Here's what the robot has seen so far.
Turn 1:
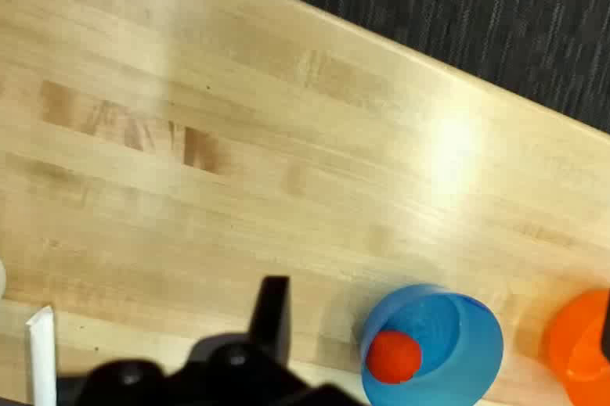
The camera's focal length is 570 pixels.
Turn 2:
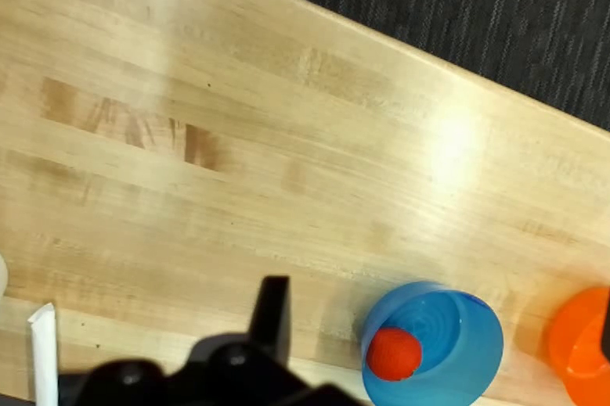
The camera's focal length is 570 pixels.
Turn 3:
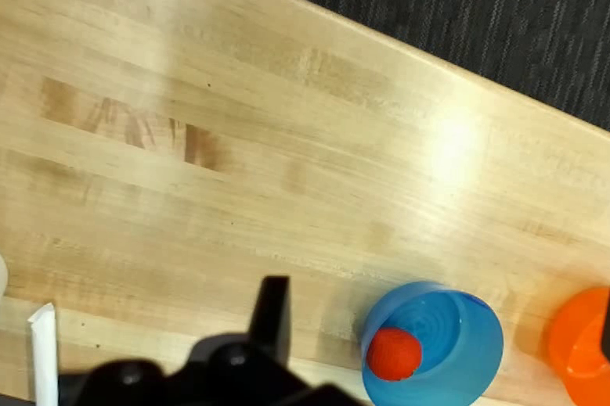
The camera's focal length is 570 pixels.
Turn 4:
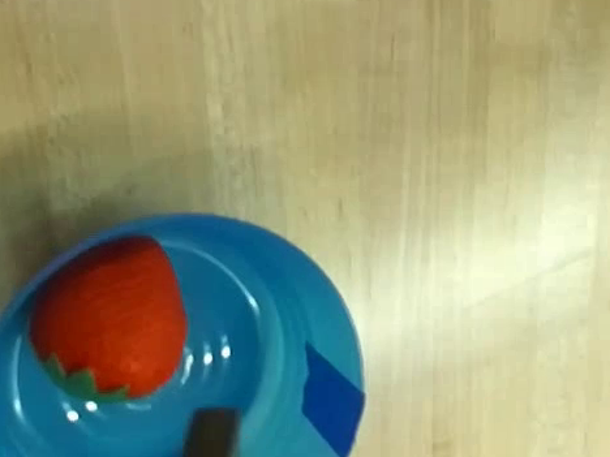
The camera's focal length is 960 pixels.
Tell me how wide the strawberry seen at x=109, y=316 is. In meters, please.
0.044 m
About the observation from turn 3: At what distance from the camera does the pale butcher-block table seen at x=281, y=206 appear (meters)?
0.432 m
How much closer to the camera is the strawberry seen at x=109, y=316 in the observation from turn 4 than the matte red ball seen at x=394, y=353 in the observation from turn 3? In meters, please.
0.179 m
